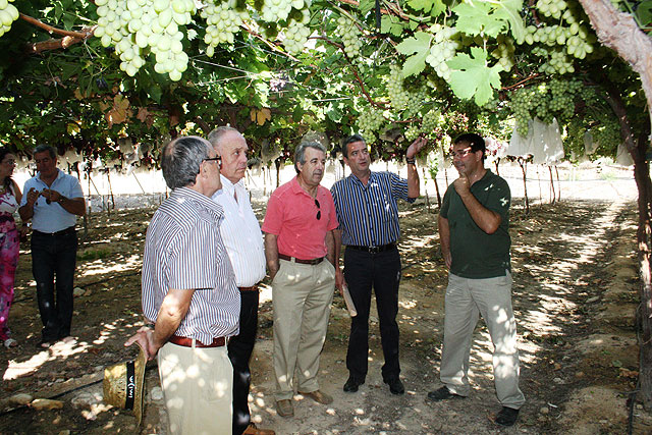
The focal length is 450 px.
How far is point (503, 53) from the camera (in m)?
2.113
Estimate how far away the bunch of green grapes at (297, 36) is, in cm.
202.5
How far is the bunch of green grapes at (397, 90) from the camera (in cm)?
374.0
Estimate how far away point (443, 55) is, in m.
1.707
